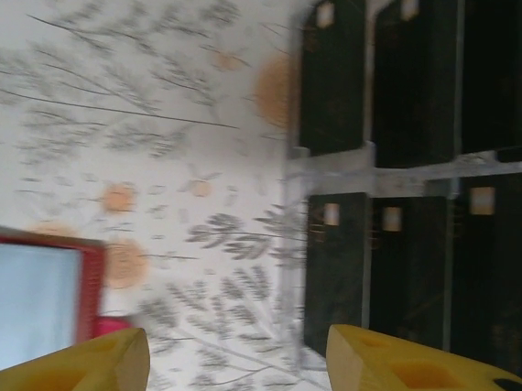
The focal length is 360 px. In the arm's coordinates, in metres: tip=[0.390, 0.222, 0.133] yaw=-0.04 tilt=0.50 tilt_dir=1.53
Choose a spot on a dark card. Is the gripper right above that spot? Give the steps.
Dark card: pixel (333, 44)
Going straight down, the gripper lands at: (235, 280)
Offset right in the image ≈ 0.051 m
Offset up in the image ≈ 0.122 m
Image right, in the arm's axes = (cos(yaw), sin(yaw)) = (cos(-0.04), sin(-0.04)) = (0.999, -0.040)
Image up, in the arm's axes = (-sin(yaw), cos(yaw)) = (0.040, 0.999)
Move = offset right * image right + offset up * image up = 0.051 * (0.999, -0.040) + 0.122 * (0.040, 0.999) = (0.056, 0.120) m
Goal = tip + move = (0.390, 0.222) + (0.056, 0.120) = (0.446, 0.342) m
Length of the move = sqrt(0.056^2 + 0.120^2) = 0.132 m
Lined up (within 0.02 m)? 0.132 >= 0.02, so no
